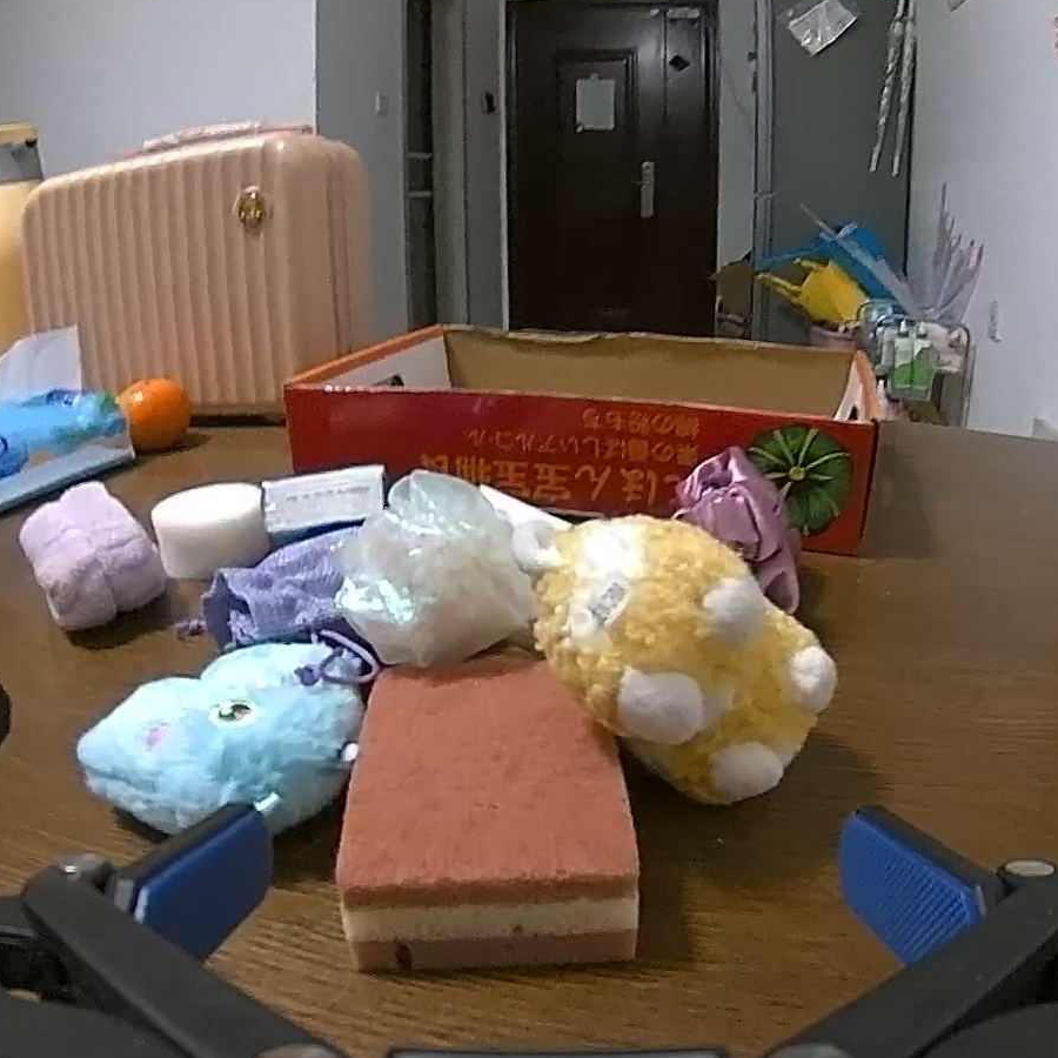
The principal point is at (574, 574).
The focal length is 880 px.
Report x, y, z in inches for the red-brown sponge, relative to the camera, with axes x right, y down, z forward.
(-0.7, 1.9, 8.3)

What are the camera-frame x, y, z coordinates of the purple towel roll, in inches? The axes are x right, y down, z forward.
(-7.9, -0.9, 13.3)

